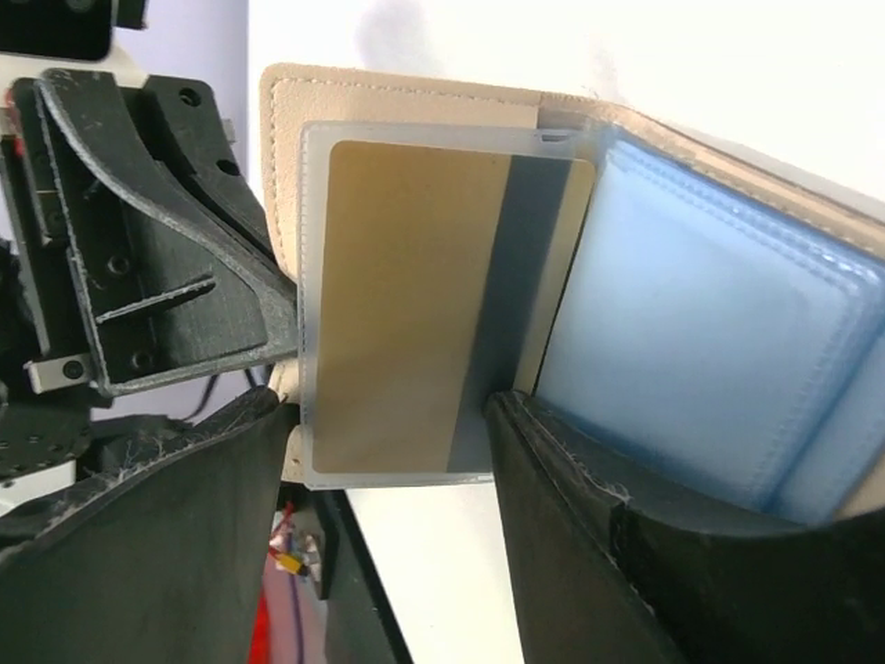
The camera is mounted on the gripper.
Work out how far the gripper fingertips are from the tan credit card at (451, 227). Measure in cm. 5.2 cm.
State whether the card holder at (725, 311) appears left or right of the gripper. Right.
Where along the depth axis is the card holder at (725, 311), counting from the camera in cm? 9.7 cm.
